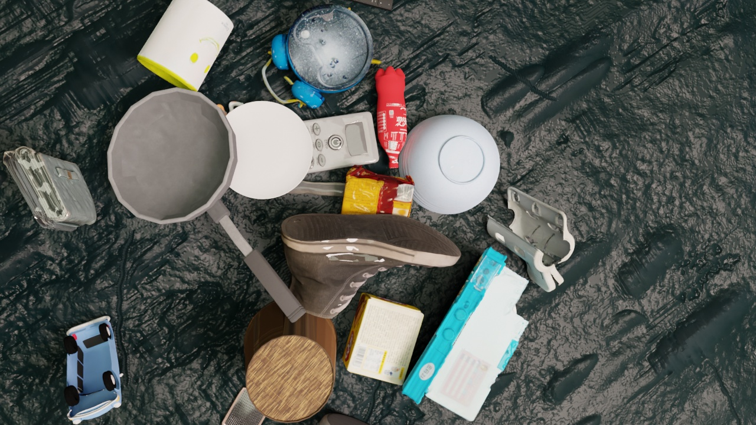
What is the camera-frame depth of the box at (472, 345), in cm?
77.3
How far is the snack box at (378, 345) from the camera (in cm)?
76.5
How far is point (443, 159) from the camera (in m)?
0.735
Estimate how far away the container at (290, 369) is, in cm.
69.4
